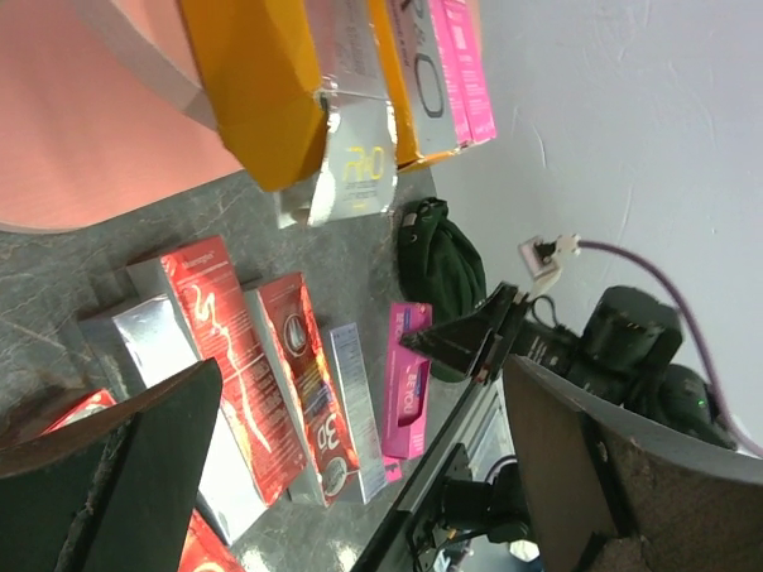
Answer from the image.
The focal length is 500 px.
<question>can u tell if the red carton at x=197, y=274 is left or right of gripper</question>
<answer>left</answer>
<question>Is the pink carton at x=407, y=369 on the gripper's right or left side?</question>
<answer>right</answer>
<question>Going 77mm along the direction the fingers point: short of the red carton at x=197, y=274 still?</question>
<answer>yes</answer>
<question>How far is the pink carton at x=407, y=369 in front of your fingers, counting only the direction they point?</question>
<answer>199mm</answer>
